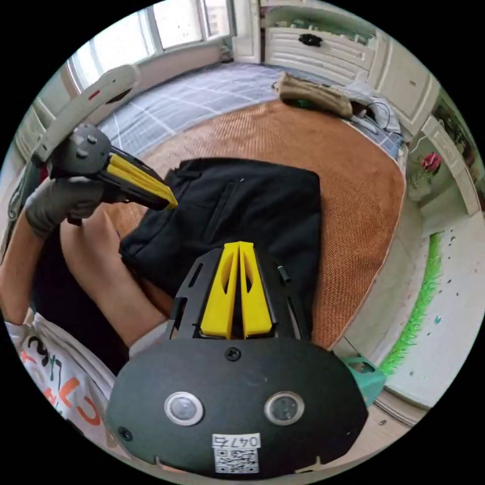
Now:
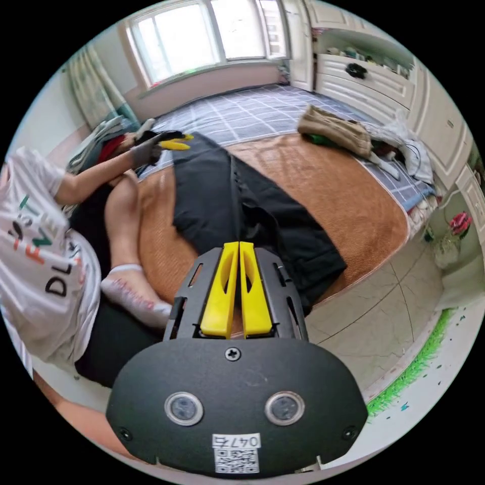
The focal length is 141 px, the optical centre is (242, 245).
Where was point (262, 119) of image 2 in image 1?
[229, 92]
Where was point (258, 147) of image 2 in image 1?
[248, 116]
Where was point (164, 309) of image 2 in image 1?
hidden
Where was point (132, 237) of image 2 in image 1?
[130, 274]
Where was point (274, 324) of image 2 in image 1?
on the gripper
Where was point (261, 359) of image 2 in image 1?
on the gripper
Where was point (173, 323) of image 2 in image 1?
on the gripper
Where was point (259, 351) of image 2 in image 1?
on the gripper
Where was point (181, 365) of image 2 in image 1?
on the gripper
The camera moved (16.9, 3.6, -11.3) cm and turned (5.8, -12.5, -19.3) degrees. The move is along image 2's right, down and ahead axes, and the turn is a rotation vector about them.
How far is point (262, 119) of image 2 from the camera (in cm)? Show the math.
Same point in image 1: (229, 92)
Lens distortion: too large to triangulate
Estimated depth ≈ 60.4 cm
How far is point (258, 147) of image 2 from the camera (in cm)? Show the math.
Same point in image 1: (248, 116)
Lens distortion: too large to triangulate
Estimated depth ≈ 48.1 cm
